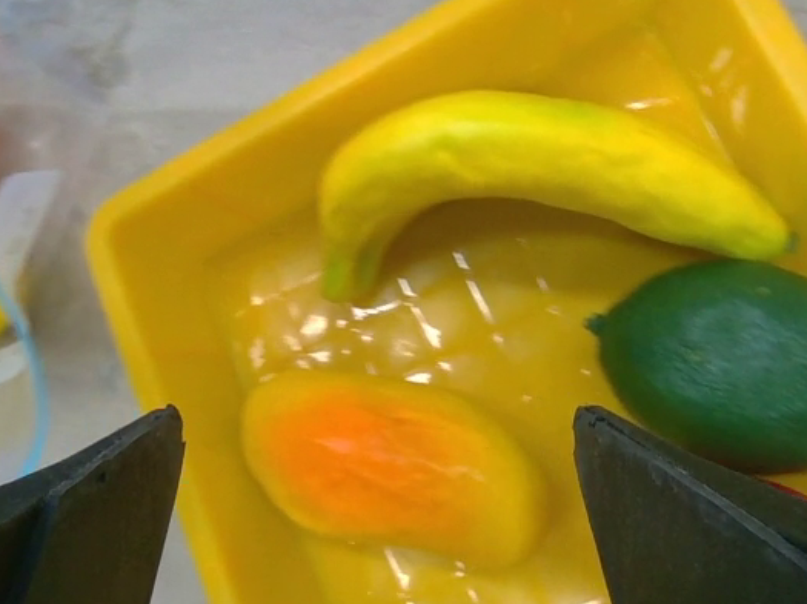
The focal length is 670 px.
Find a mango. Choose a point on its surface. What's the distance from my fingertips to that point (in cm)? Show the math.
Where the fingertips would meet: pixel (377, 439), depth ≈ 14.8 cm
Mango: pixel (385, 464), depth ≈ 22.3 cm
Forward = object depth − fingertip depth = 22.3 − 14.8 = 7.5 cm
Right of the fingertips ≈ 0.2 cm
Down from the fingertips ≈ 2.2 cm
Total distance = √(forward² + right² + down²) = √(7.5² + 0.2² + 2.2²) = 7.8 cm
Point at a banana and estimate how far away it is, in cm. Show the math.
Location: (566, 154)
Edge pixels: (319, 205), (720, 165)
Apparent size = √((720 − 319)² + (205 − 165)²) = 403 px
Real size ≈ 12.9 cm
Depth = focal length × real size / apparent size = 670 × 12.9 / 403 = 21.4 cm
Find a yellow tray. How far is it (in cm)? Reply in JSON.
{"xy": [643, 26], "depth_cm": 25.8}
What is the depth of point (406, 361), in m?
0.279
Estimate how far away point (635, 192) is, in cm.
20.2
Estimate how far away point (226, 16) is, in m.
0.321
